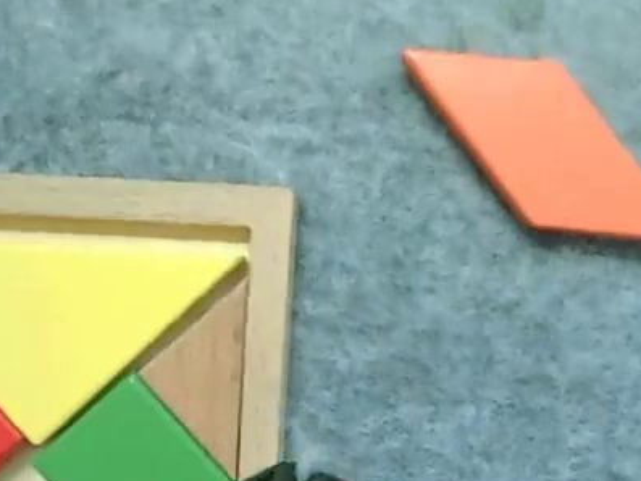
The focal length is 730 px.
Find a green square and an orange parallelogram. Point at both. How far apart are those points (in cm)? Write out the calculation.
Green square: pixel (131, 465), depth ~ 17.5 cm
Orange parallelogram: pixel (544, 142), depth ~ 15.8 cm
Offset across the image ~ 11.9 cm
Depth offset = 17.5 - 15.8 = 1.7 cm
Total distance = sqrt(offset across the image**2 + depth offset**2) = sqrt(11.9**2 + 1.7**2) = 12.0 cm
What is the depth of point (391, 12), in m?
0.166
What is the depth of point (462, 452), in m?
0.178
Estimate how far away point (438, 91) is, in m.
0.158
